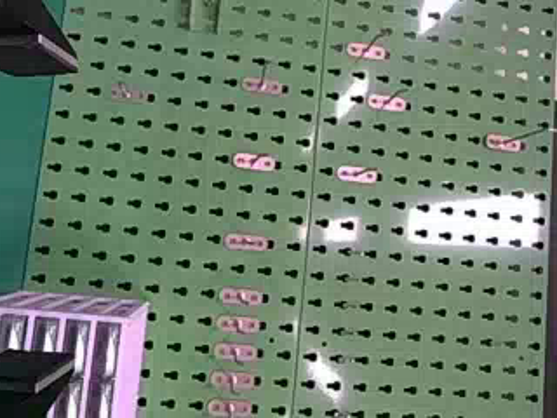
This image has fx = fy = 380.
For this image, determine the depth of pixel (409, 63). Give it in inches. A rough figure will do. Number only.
30
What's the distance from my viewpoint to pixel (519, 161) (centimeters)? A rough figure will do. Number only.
79
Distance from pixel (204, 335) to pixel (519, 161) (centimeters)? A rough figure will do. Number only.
71
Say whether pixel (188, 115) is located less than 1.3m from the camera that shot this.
Yes
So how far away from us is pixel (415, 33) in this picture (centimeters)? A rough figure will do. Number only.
78
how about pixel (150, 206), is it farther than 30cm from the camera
Yes
